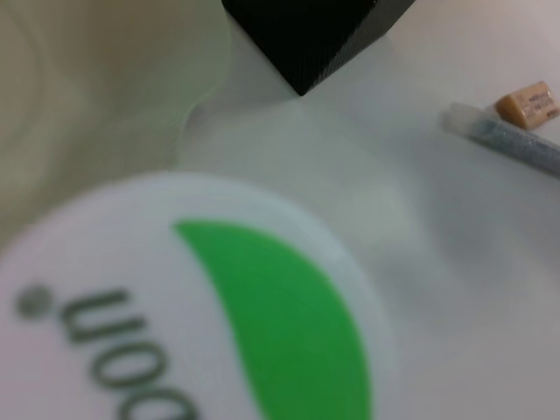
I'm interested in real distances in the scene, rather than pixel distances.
spatial distance pixel x=381, y=15 to pixel x=514, y=100 ... 11.2 centimeters
pixel x=529, y=49 camera depth ... 33.8 centimeters
camera-nearest of pixel x=381, y=15 and pixel x=514, y=100 ... pixel x=381, y=15
pixel x=395, y=137 / pixel x=191, y=131 distance ... 10.8 centimeters
nearest pick (pixel x=395, y=137, pixel x=199, y=127) ... pixel x=199, y=127
pixel x=465, y=356 camera range ... 25.3 centimeters
pixel x=191, y=131 depth (from camera) ... 24.0 centimeters
